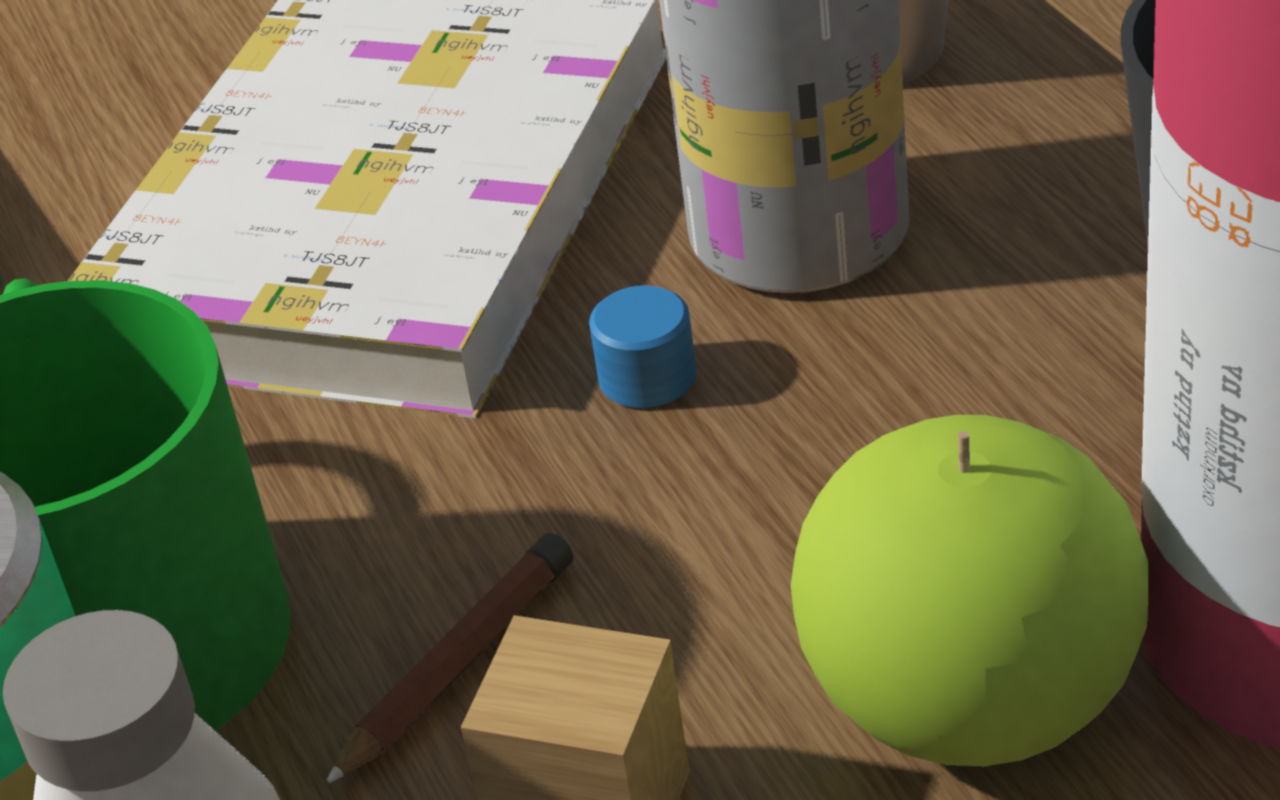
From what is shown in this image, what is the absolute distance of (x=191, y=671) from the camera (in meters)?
0.602

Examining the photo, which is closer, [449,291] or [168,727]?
[168,727]

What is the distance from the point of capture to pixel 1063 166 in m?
0.755

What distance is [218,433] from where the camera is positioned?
58.6cm

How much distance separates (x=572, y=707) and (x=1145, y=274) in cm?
25.1

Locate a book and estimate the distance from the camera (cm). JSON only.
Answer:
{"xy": [386, 189], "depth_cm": 74.1}

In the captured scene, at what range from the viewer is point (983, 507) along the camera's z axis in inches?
21.27

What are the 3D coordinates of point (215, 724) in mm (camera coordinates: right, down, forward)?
(-105, 81, 616)

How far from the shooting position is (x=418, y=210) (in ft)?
2.399

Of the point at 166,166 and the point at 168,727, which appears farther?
the point at 166,166

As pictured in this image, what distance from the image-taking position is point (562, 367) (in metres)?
0.709

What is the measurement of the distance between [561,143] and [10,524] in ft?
0.905

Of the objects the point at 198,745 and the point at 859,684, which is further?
the point at 859,684

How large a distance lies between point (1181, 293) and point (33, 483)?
1.009ft

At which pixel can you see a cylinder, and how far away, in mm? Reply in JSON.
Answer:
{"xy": [643, 346], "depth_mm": 676}

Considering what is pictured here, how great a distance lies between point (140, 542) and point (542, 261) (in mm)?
201

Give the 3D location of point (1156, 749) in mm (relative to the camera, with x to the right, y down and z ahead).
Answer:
(121, 82, 579)

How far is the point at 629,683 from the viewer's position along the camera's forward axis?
55.2 cm

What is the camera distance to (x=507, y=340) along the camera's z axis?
0.717 metres
